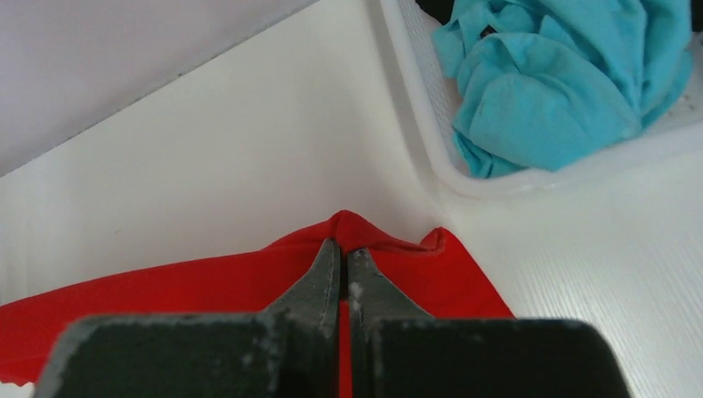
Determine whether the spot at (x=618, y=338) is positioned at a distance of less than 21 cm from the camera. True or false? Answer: false
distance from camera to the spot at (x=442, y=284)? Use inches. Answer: 12.8 in
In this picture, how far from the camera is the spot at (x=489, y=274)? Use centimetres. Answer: 35.1 cm
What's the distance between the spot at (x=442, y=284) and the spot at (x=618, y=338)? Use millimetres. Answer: 147 mm
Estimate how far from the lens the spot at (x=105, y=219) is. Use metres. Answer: 0.517 m
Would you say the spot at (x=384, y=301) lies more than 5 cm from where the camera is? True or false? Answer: true
